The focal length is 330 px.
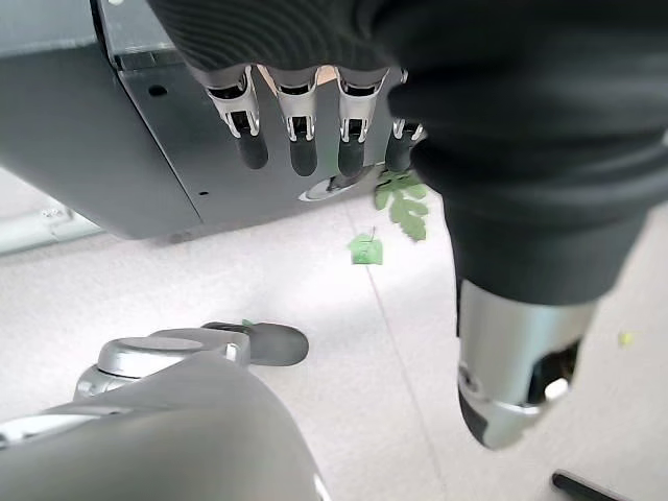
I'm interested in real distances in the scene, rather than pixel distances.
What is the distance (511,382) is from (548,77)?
59 mm

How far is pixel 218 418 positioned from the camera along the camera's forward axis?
138mm

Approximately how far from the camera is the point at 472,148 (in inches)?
2.16

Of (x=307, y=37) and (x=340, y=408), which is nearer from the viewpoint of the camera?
(x=307, y=37)

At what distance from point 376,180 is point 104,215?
0.457 meters

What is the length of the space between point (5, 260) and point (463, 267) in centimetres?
72.0

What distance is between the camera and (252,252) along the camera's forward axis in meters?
0.591

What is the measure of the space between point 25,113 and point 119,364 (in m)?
0.179

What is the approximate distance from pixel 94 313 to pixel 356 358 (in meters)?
0.432

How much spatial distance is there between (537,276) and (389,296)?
0.561 metres

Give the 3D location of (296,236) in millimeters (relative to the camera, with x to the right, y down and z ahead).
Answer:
(-83, -62, 612)

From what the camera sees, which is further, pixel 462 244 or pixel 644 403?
pixel 644 403

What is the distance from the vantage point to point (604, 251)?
0.180 ft

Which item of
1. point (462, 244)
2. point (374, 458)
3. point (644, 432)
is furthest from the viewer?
point (644, 432)

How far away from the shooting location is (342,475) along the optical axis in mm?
533

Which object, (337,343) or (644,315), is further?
(644,315)

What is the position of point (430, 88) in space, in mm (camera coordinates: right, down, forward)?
(15, -30, 54)

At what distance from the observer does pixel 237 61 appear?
0.266ft

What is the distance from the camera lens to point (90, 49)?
0.598 feet

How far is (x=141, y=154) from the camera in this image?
288 mm

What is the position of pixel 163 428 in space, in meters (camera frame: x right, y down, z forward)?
(-0.067, 0.060, 0.124)

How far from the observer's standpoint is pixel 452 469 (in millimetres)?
566

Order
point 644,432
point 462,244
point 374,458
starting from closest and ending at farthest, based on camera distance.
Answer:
point 462,244 → point 374,458 → point 644,432
